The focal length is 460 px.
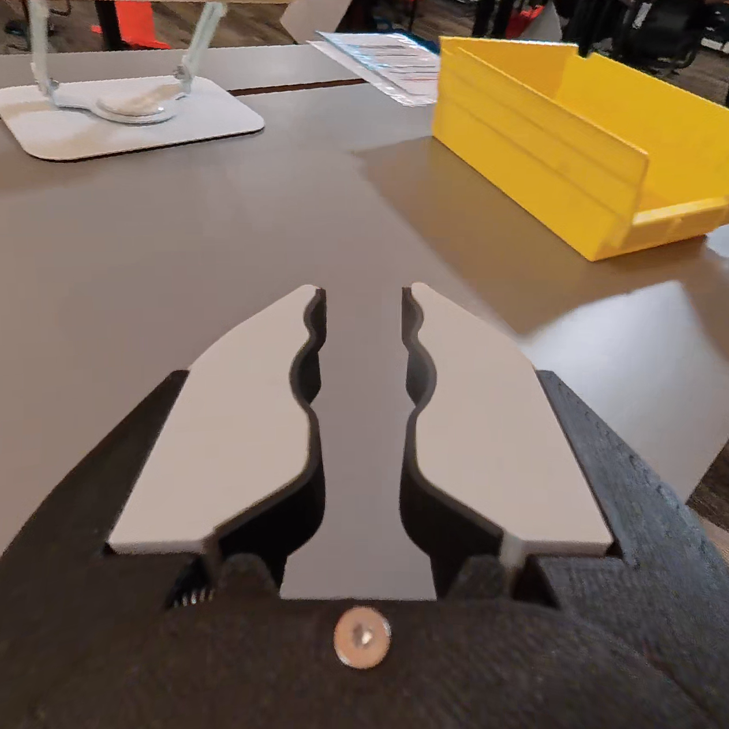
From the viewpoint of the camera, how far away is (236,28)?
3.131 metres

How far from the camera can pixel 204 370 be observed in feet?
0.311

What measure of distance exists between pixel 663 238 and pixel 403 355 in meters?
0.288

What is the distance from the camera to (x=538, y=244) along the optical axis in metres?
0.408

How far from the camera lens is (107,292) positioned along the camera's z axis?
11.47 inches

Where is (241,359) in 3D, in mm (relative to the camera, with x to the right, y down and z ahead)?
(-25, -2, 97)

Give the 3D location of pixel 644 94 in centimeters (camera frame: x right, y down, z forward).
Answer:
(31.0, -29.9, 48.1)

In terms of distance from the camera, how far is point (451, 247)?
38.2cm

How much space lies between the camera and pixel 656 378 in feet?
1.031

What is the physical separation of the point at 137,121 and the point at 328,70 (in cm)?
33.1

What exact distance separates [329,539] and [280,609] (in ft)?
0.546

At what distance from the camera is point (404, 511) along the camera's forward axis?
80mm

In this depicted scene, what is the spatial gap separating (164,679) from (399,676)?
24 millimetres

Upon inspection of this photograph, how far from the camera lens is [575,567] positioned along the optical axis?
2.48 inches

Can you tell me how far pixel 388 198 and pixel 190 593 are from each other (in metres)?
0.406

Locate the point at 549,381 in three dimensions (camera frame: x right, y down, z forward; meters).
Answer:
(0.036, 0.003, 0.091)

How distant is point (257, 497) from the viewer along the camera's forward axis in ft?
0.233
